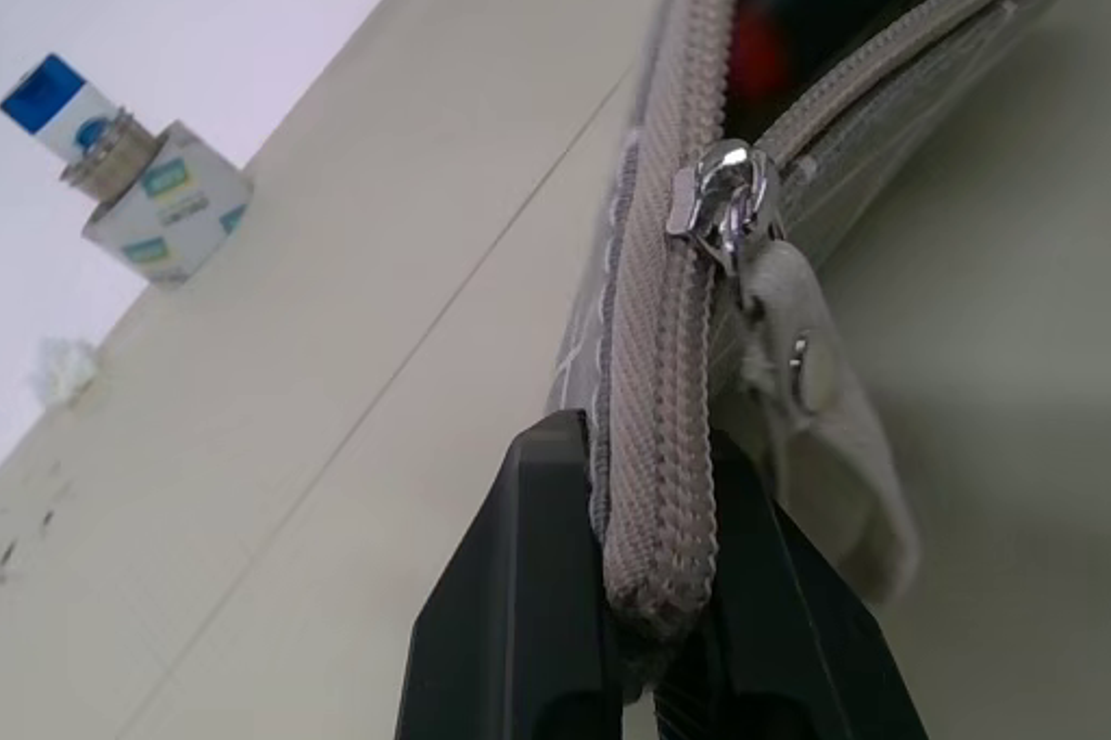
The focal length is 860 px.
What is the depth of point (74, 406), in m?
0.54
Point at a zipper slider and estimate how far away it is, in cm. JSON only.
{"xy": [728, 192], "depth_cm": 7.4}
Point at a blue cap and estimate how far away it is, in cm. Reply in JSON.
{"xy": [46, 90], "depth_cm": 47.7}
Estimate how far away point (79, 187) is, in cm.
50.4
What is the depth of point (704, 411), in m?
0.07
